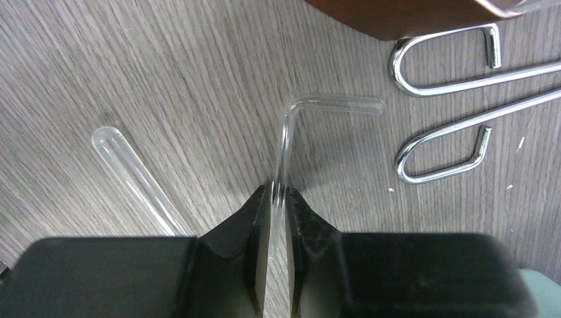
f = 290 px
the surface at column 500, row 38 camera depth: 5.0 in
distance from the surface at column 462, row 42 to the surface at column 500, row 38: 0.7 in
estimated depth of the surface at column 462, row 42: 4.9 in
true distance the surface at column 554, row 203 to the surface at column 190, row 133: 8.6 in
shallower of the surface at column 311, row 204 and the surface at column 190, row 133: the surface at column 190, row 133
